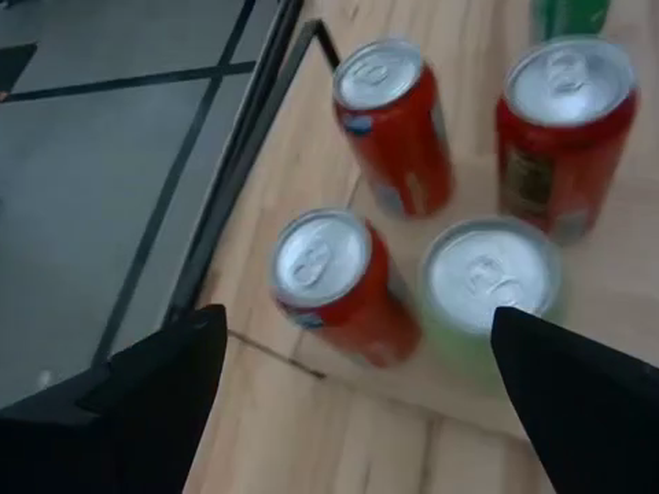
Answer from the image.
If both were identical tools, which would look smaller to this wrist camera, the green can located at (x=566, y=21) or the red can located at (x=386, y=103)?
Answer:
the green can
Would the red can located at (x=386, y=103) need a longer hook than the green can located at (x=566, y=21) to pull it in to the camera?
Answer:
no
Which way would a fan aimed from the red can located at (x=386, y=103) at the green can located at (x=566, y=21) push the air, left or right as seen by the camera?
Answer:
right
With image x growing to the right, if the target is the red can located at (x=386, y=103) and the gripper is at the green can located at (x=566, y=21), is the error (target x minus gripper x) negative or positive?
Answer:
negative
